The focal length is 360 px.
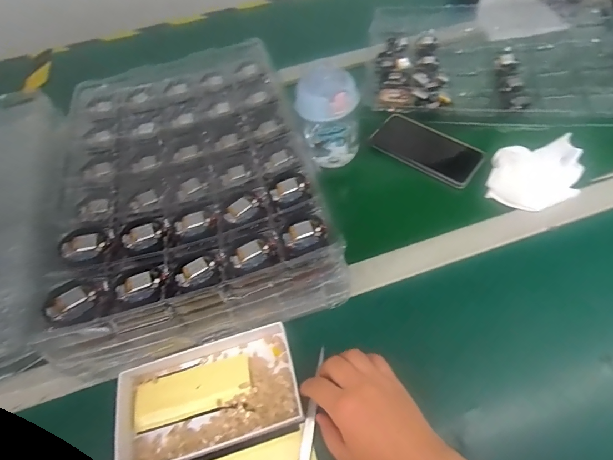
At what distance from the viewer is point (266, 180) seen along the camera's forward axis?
0.448 meters

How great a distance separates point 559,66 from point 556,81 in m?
0.044

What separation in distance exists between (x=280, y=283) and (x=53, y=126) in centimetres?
46.7

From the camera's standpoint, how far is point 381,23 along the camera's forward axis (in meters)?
0.727

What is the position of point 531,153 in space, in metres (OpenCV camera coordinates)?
(0.320, -0.108, 0.489)

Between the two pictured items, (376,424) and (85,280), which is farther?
(85,280)

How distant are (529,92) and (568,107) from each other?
65 millimetres

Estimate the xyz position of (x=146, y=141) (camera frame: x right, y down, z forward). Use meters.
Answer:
(-0.222, -0.124, 0.529)

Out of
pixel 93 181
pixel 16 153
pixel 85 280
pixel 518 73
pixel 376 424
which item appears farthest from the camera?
pixel 518 73

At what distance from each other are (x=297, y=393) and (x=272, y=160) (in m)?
0.281

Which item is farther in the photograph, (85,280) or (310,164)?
(310,164)

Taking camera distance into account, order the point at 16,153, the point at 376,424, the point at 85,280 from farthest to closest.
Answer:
1. the point at 16,153
2. the point at 85,280
3. the point at 376,424

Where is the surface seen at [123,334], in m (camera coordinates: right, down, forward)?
(-0.170, 0.098, 0.356)

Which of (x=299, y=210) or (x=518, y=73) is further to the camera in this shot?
(x=518, y=73)

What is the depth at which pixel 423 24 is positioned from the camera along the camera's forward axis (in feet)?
2.385

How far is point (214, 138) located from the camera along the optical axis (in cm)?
51.9

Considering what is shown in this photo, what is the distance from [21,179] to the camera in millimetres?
512

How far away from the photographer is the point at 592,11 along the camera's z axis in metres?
0.639

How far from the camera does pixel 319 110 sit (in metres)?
0.458

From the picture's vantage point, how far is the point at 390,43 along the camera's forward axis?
0.694m

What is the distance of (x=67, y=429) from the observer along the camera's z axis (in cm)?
47.9

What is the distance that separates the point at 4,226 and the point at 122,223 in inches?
5.96

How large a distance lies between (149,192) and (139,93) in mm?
208
